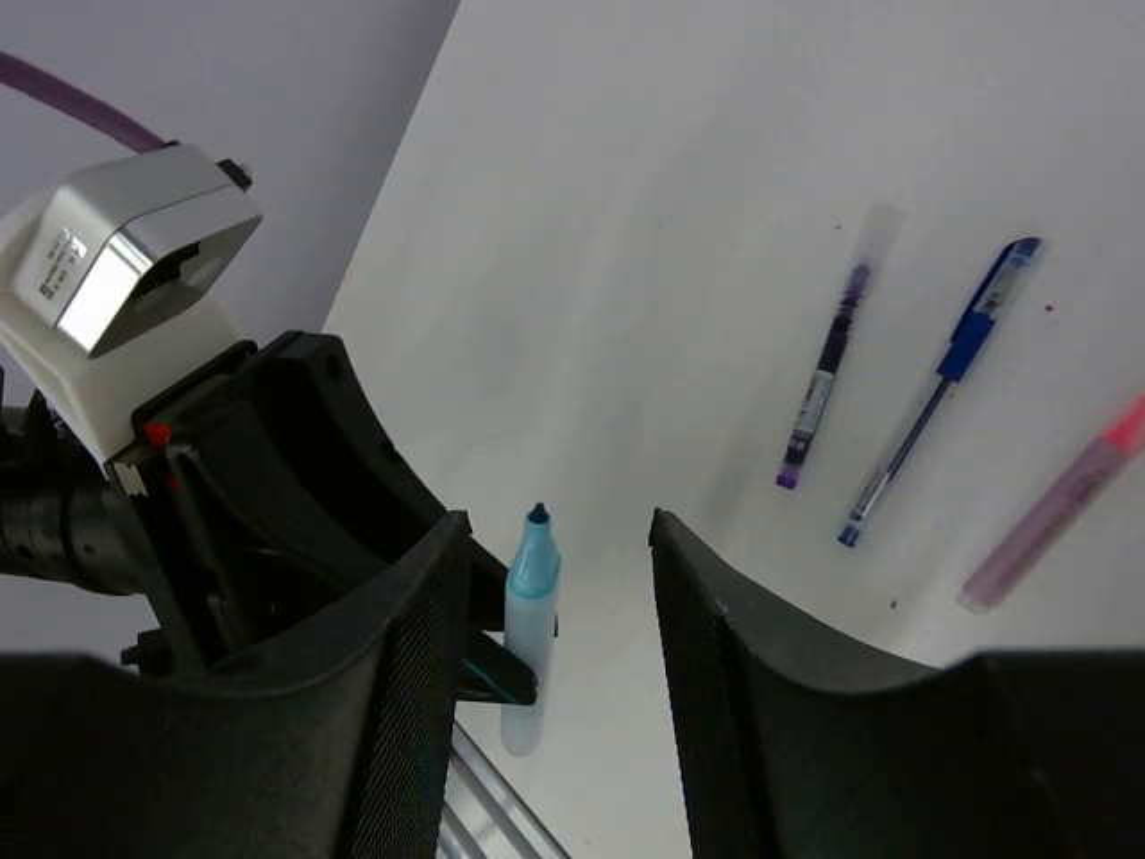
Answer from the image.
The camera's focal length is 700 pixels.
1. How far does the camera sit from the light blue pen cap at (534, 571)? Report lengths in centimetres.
19.6 centimetres
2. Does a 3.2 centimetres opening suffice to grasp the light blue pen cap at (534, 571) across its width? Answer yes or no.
yes
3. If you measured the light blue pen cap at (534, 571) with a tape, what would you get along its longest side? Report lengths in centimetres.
2.2 centimetres
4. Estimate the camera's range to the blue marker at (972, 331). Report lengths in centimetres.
29.3 centimetres
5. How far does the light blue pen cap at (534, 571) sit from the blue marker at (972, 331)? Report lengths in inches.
8.7 inches
